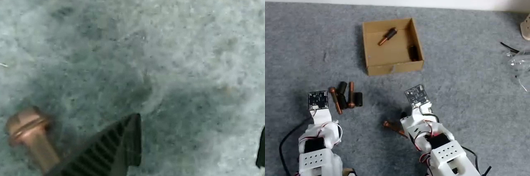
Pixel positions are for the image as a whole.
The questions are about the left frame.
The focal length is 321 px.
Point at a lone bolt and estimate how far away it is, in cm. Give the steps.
Location: (36, 138)
Edges: (13, 116), (57, 154)
Span in the image = sqrt((57 - 13)^2 + (154 - 116)^2) = 58 px
Actual span ≈ 2.4 cm
Distance from the camera = focal length * actual span / span in the image = 321 * 2.4 / 58 = 13.3 cm
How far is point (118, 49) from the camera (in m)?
0.159
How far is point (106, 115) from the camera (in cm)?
15.0
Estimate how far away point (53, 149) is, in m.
0.138
